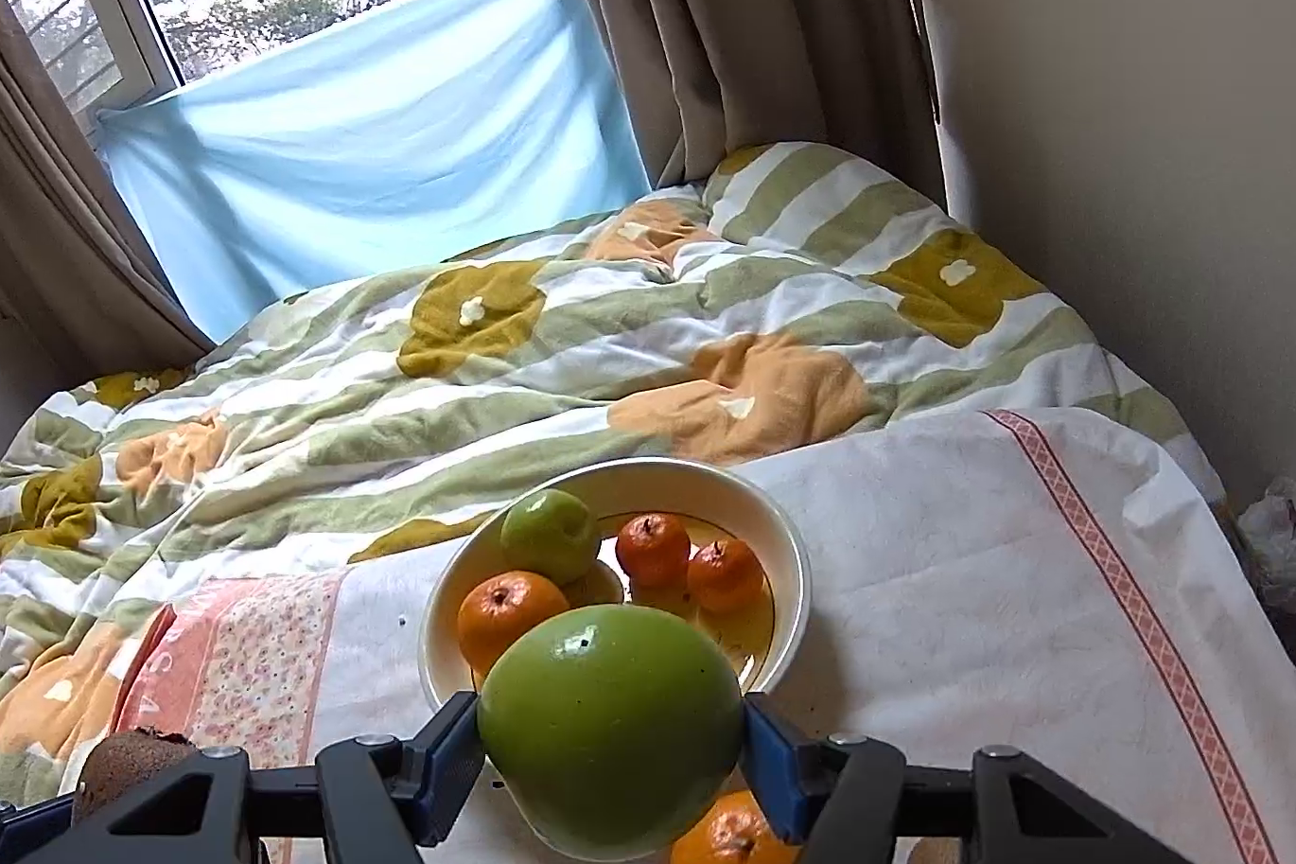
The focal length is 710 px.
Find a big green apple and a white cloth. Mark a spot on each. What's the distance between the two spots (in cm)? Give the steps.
Big green apple: at (609, 724), depth ≈ 11.4 cm
White cloth: at (973, 573), depth ≈ 33.4 cm
Offset across the image ≈ 19.3 cm
Depth offset = 33.4 - 11.4 = 22.0 cm
Distance = √(offset across the image² + depth offset²) = √(19.3² + 22.0²) = 29.3 cm
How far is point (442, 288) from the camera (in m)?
1.077
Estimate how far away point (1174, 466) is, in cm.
29.8
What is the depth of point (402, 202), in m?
1.419
